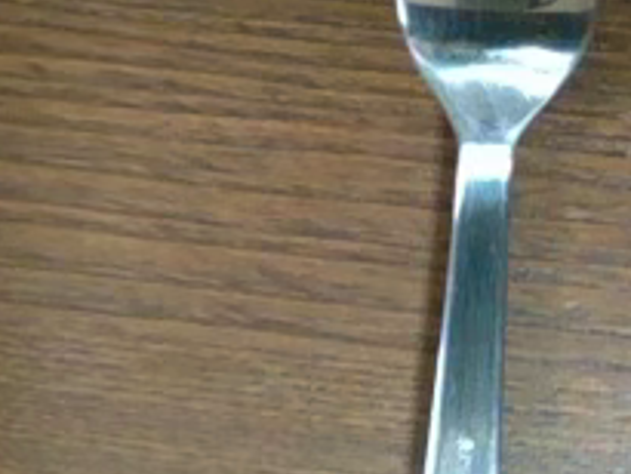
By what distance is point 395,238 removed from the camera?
0.15 metres

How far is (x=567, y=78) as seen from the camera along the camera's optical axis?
14.0 centimetres

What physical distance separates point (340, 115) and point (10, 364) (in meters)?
0.07

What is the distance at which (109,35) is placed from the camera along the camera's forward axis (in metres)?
0.15

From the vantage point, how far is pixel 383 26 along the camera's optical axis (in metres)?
0.14

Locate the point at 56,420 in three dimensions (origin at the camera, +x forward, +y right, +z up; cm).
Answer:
(16.2, -4.1, -2.9)

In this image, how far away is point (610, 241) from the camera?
14.5 centimetres

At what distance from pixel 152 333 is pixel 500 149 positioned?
0.06 meters

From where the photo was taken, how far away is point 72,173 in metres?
0.15

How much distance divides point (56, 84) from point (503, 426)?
8.5 centimetres

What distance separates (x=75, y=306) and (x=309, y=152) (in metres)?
0.04

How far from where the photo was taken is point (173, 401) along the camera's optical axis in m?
0.16

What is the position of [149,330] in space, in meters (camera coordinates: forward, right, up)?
(0.157, -0.025, -0.014)

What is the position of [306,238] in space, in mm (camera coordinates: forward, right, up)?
(150, -1, 0)

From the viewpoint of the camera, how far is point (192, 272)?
0.15 metres

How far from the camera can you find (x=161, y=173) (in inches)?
5.95

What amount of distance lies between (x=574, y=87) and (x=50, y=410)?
0.10 m
